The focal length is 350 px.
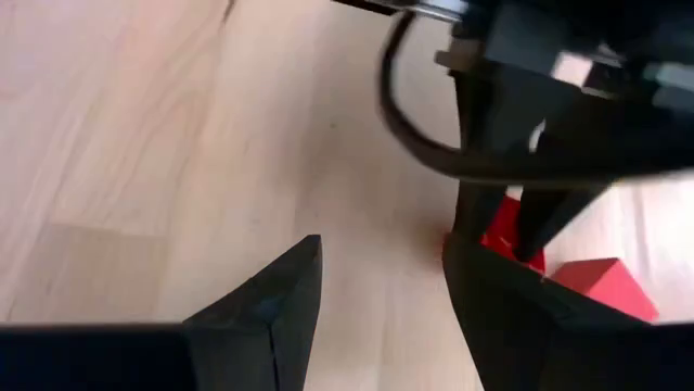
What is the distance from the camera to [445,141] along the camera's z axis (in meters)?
0.19

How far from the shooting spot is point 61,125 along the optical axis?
0.14m

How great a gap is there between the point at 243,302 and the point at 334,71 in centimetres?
14.7

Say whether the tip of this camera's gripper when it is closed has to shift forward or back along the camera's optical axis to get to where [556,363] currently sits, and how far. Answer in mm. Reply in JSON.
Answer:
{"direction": "back", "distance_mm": 53}

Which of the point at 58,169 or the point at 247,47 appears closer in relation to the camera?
the point at 58,169

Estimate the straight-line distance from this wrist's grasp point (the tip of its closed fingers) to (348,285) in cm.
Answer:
5.3

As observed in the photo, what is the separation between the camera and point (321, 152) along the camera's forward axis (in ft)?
0.56

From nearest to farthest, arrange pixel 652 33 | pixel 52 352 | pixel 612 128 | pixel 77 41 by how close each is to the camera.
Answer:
pixel 52 352, pixel 652 33, pixel 612 128, pixel 77 41

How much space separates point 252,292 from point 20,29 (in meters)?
0.17

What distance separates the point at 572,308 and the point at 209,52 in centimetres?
17.5

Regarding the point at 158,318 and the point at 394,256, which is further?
the point at 394,256

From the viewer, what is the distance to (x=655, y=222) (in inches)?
8.38

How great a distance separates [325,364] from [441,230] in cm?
8.2

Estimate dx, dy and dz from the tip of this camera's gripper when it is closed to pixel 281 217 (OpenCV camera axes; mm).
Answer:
(-39, -9, 48)

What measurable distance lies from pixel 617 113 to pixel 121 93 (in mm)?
196

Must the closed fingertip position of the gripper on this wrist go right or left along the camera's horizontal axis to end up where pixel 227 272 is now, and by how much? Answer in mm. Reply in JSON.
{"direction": "left", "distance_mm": 60}

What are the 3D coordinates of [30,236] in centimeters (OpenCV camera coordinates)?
(-11.9, 1.5, 13.2)

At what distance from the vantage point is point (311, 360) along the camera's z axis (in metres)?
0.14

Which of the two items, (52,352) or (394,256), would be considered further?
(394,256)

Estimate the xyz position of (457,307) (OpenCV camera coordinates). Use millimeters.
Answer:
(30, 30, 94)

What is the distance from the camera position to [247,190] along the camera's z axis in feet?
0.51

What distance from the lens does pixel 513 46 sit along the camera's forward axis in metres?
0.10

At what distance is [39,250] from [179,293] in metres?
0.05

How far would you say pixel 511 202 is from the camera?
155 mm

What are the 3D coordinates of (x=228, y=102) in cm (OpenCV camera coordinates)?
(-5.5, -4.4, 16.5)

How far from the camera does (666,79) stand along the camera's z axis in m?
0.11

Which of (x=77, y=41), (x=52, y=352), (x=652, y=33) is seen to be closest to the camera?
(x=52, y=352)
